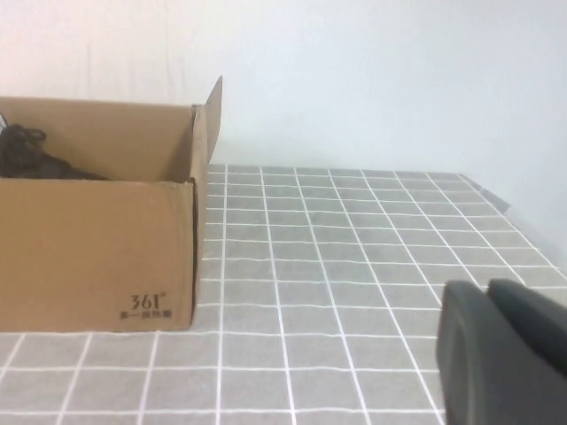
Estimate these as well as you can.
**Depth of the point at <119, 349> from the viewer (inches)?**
11.6

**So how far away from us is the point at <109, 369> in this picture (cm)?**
28.2

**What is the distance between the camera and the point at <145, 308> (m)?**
0.298

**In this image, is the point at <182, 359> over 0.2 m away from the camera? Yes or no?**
yes

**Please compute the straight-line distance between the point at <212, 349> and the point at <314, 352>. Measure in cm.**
5.7

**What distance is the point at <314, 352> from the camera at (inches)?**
11.8

